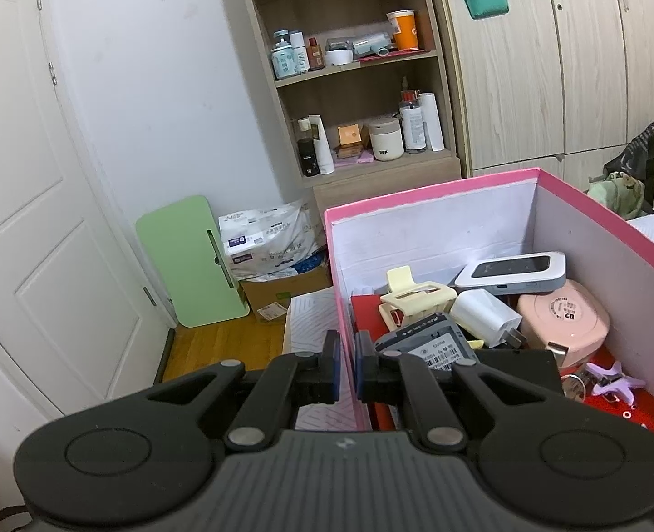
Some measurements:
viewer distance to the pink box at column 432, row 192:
26.8 centimeters.
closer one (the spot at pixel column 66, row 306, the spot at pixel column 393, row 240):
The spot at pixel column 393, row 240.
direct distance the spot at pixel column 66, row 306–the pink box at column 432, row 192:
116.4 centimeters.
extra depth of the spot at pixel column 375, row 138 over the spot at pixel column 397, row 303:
72.3 centimeters.
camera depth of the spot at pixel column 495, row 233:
29.2 centimeters.
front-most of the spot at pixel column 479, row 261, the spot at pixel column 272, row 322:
The spot at pixel column 479, row 261.
